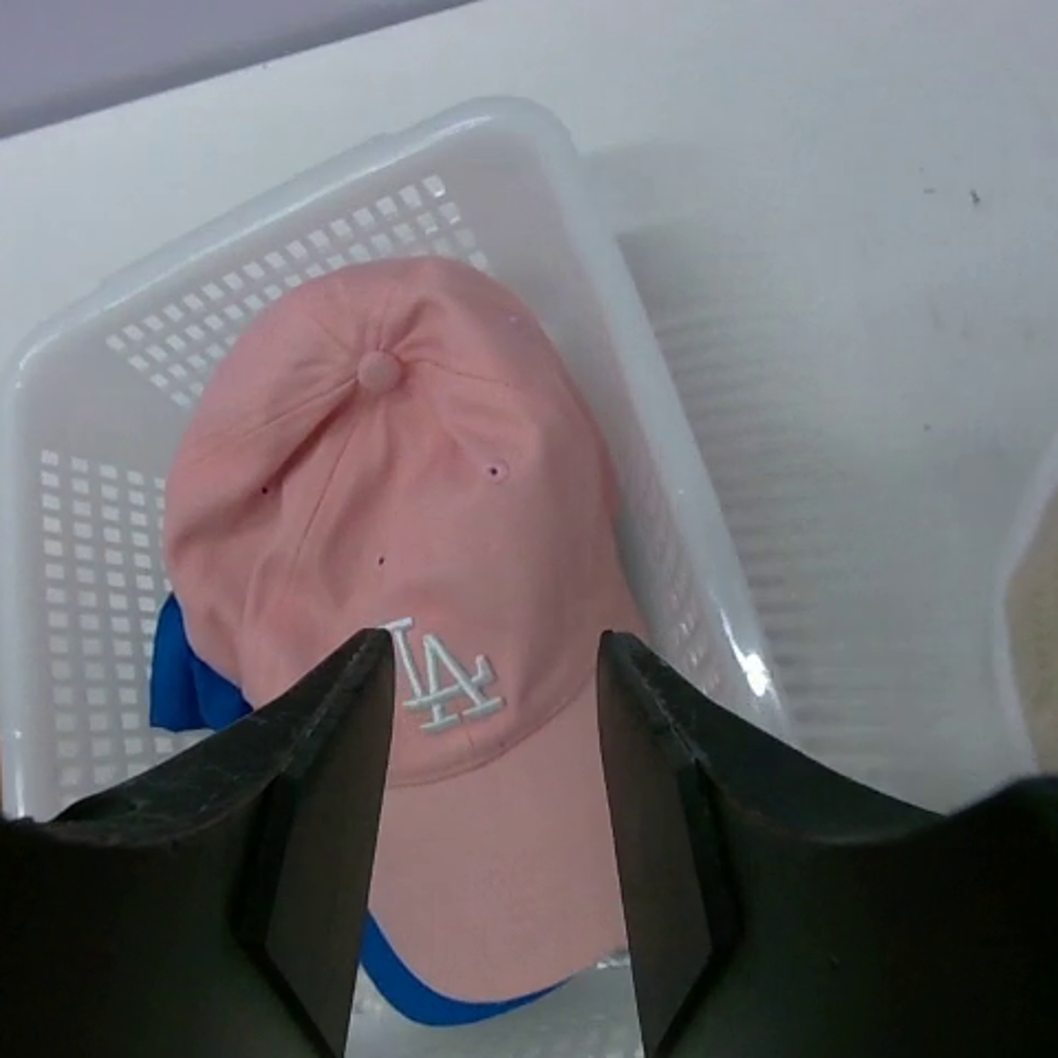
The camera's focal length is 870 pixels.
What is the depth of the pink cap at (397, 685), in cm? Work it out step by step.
Actual span ≈ 26.2 cm
Opposite edges: (380, 989), (421, 259)
Span in the image = √((421 - 380)² + (989 - 259)²) = 731 px
Depth = focal length × actual span / span in the image = 870 × 26.2 / 731 = 31.2 cm
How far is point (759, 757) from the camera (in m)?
0.088
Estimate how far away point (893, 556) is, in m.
0.324
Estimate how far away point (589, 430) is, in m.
0.293
